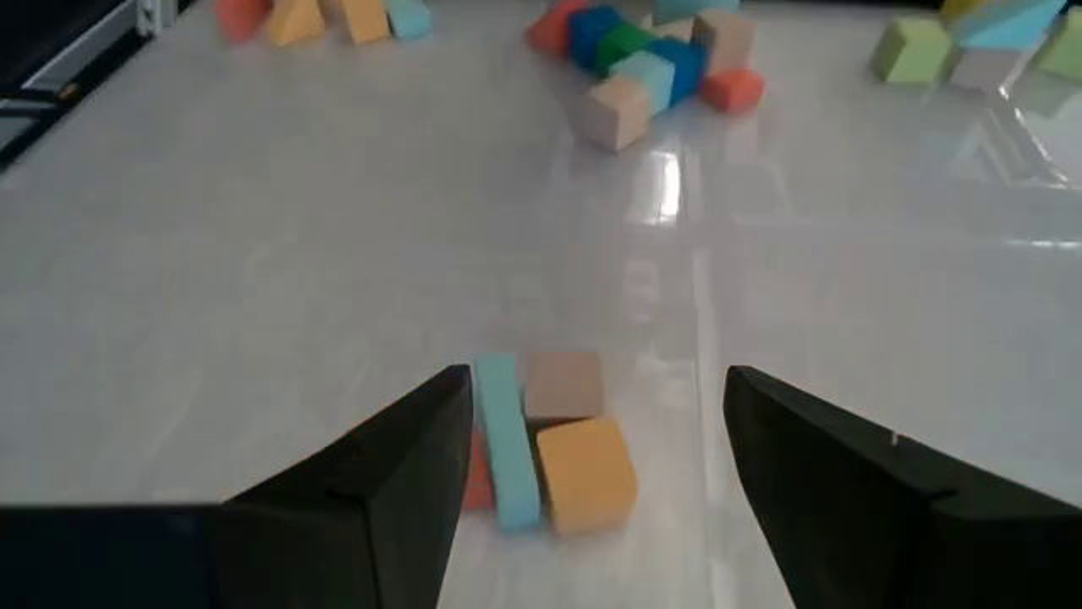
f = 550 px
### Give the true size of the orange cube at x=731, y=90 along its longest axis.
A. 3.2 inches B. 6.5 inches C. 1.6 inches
C

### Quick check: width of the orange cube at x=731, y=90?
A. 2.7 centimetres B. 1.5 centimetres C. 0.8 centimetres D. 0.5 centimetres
A

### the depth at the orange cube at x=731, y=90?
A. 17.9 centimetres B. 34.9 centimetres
B

